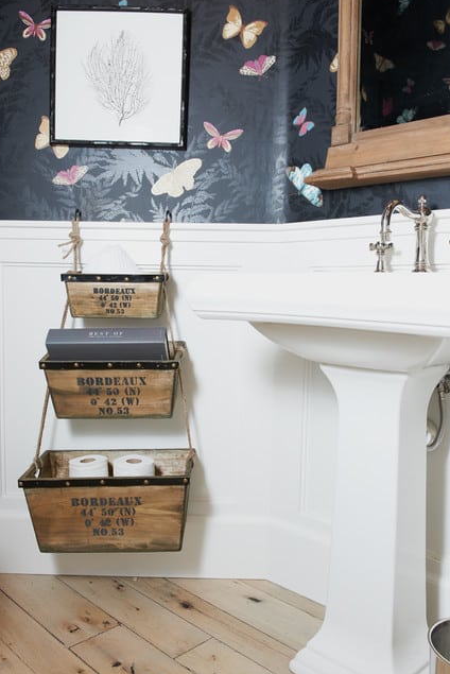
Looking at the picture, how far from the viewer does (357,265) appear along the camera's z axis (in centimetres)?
157

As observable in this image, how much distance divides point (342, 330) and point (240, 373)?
0.68 meters

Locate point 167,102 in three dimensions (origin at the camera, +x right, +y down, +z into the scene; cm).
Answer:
(-17, -68, 171)

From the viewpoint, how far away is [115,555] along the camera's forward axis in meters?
1.77

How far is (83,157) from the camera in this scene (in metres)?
1.73

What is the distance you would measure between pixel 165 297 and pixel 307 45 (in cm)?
81

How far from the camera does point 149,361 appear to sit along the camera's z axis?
1.53m

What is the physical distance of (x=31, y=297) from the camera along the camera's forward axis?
176 cm

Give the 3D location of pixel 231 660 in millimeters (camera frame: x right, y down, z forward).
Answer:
(16, 764, 1405)

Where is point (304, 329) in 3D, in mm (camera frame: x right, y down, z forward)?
(160, -15, 1208)

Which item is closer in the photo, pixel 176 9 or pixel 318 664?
pixel 318 664

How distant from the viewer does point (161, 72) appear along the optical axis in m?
1.70

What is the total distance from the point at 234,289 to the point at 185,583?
3.37 feet

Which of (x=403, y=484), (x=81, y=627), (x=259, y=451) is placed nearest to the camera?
(x=403, y=484)

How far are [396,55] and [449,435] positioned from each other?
3.15 ft

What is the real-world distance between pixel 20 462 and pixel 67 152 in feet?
3.08

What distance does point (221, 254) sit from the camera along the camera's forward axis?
1739 millimetres

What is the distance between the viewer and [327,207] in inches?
65.0

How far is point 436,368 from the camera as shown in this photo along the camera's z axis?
123 cm

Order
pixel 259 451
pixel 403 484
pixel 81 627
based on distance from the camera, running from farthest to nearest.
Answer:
pixel 259 451 > pixel 81 627 > pixel 403 484

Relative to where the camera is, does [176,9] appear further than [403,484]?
Yes

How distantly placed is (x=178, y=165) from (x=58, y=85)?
0.41 m
